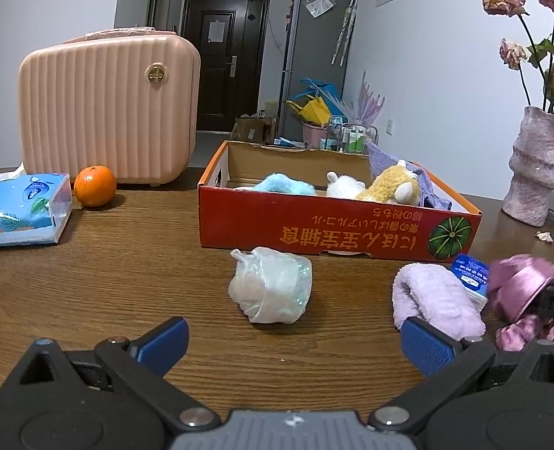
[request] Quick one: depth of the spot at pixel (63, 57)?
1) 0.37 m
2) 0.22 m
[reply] 1
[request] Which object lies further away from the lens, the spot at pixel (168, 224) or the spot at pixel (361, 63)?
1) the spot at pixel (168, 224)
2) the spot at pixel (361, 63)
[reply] 2
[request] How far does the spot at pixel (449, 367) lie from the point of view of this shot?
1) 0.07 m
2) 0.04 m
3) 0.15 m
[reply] 1
